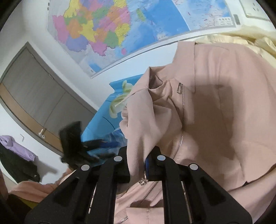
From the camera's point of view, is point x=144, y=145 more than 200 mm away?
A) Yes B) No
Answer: B
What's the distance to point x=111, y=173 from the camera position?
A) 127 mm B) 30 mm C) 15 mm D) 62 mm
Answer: D
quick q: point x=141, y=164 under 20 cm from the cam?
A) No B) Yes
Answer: B
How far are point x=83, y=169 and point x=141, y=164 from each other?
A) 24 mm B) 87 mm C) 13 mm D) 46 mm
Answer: D
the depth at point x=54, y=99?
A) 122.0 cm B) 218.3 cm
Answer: A
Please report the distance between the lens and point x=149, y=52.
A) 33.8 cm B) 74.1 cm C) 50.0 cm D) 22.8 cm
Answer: A
